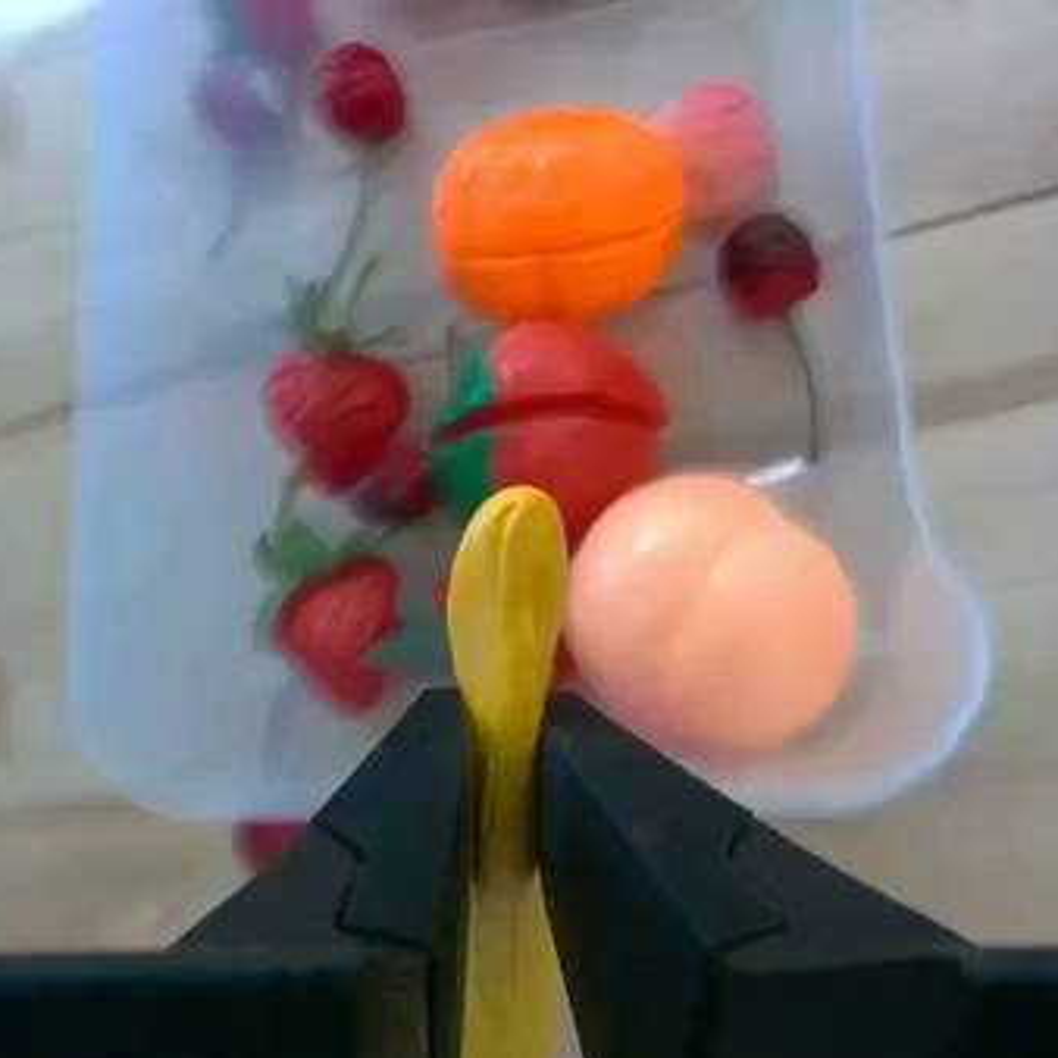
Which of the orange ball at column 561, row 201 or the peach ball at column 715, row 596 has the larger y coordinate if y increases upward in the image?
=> the orange ball
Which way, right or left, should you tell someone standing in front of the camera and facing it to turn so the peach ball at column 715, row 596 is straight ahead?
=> left
